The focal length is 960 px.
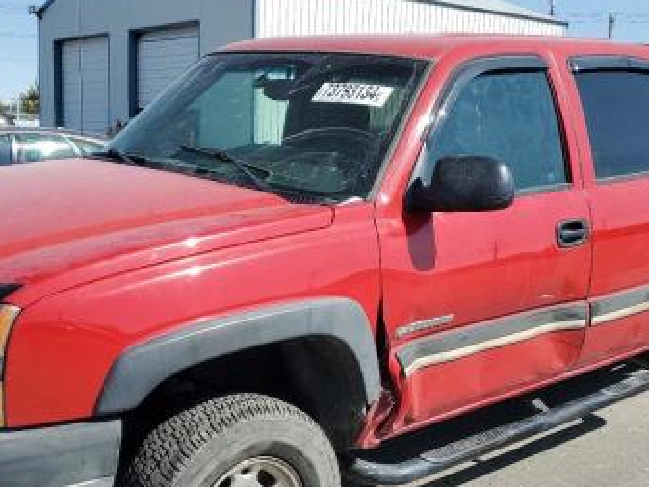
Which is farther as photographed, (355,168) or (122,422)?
(355,168)

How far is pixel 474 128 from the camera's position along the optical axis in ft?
12.5

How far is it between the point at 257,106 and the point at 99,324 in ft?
5.30

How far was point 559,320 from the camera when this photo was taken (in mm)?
4081

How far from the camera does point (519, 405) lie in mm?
5288

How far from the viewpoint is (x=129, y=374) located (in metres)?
2.70

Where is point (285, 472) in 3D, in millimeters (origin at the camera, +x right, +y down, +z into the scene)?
(-128, 764, 3188)

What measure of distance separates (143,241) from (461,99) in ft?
5.00

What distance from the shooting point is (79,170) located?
3.86 meters

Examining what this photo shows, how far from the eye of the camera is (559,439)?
4975 mm

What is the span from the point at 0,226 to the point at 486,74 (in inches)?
78.7

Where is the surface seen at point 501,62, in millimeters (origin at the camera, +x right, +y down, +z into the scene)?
(726, -740, 3994)

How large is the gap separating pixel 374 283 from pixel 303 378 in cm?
42

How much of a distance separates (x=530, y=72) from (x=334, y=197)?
1260mm

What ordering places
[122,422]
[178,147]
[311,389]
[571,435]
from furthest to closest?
1. [571,435]
2. [178,147]
3. [311,389]
4. [122,422]

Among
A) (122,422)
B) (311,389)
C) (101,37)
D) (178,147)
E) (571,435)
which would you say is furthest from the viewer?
(101,37)

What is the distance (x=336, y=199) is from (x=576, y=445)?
2319 millimetres

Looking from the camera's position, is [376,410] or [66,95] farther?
[66,95]

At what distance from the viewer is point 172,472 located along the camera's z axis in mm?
2832

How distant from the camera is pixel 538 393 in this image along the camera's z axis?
5373 millimetres

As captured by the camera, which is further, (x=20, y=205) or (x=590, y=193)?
(x=590, y=193)

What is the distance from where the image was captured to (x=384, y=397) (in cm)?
350

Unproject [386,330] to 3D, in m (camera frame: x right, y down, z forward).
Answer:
(0.22, 0.31, 3.38)
